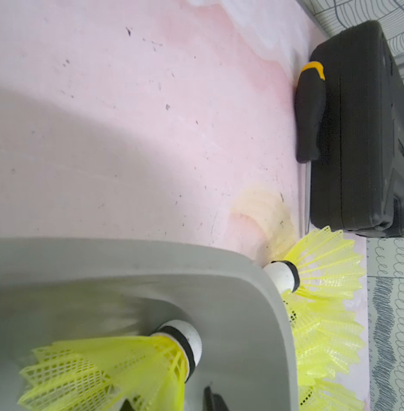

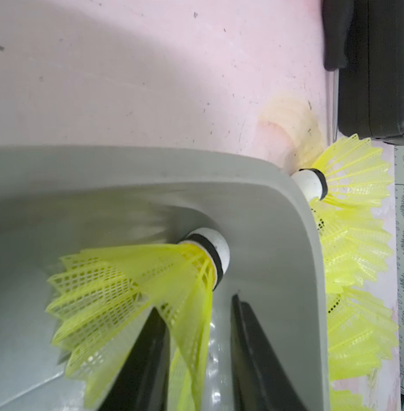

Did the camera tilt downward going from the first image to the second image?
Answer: yes
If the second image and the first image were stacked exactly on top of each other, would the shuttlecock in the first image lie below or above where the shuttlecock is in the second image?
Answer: below
